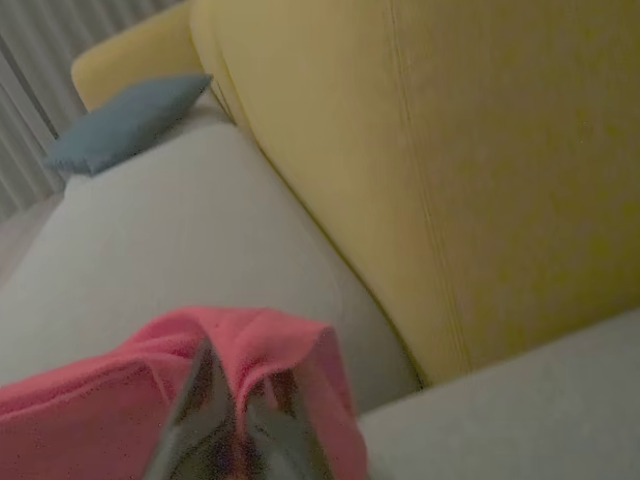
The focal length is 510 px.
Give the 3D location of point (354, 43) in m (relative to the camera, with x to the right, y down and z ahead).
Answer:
(0.020, -0.126, 0.356)

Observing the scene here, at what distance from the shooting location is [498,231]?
38.0 cm

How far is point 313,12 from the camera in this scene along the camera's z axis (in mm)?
400

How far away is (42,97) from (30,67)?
18.6 cm

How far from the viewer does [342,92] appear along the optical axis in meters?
0.396

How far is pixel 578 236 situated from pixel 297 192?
0.483 meters

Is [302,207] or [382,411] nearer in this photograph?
[382,411]

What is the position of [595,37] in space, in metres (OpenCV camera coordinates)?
(0.157, -0.116, 0.338)

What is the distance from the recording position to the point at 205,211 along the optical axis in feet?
2.521

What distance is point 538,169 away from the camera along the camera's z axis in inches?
14.31

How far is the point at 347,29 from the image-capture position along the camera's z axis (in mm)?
355

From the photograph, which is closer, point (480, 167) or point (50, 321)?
point (480, 167)

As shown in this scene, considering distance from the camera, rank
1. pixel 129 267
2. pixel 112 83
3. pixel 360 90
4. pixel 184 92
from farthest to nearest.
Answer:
pixel 112 83, pixel 184 92, pixel 129 267, pixel 360 90

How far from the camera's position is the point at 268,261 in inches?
22.69

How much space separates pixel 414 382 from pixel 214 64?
1274 mm

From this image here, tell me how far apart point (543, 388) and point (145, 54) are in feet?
8.275

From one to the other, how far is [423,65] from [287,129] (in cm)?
39.2

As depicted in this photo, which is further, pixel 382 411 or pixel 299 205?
pixel 299 205

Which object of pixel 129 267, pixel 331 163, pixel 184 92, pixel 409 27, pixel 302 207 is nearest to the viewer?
pixel 409 27

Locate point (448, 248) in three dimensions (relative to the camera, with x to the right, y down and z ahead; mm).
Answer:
(91, 8, 391)

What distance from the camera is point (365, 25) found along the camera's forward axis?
34.3 centimetres

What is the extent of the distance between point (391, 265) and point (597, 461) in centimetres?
24.6

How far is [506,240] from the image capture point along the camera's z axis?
383 mm
